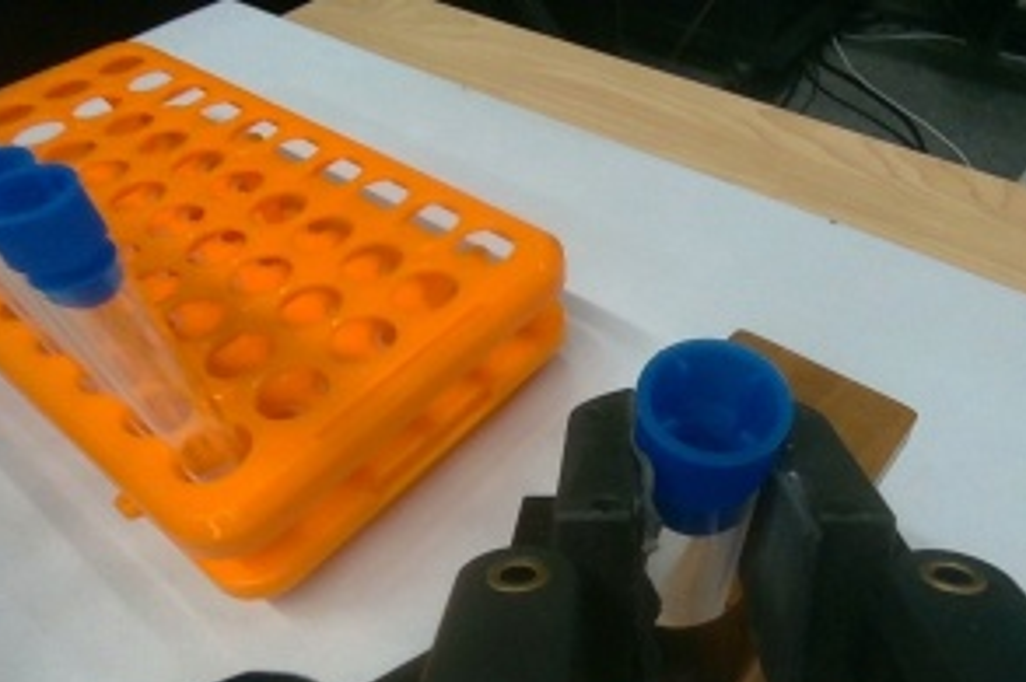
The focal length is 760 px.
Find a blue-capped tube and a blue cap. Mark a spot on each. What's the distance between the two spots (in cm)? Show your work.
Blue-capped tube: pixel (29, 215), depth ≈ 11.4 cm
Blue cap: pixel (712, 389), depth ≈ 7.9 cm
Gap in the image plane ≈ 10.3 cm
Depth gap = 11.4 − 7.9 = 3.5 cm
Distance = √(gap in the image plane² + depth gap²) = √(10.3² + 3.5²) = 10.9 cm
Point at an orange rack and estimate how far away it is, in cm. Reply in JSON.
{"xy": [351, 292], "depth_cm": 20.6}
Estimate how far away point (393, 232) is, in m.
0.223
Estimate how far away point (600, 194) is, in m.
0.313
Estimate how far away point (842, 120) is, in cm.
152.1
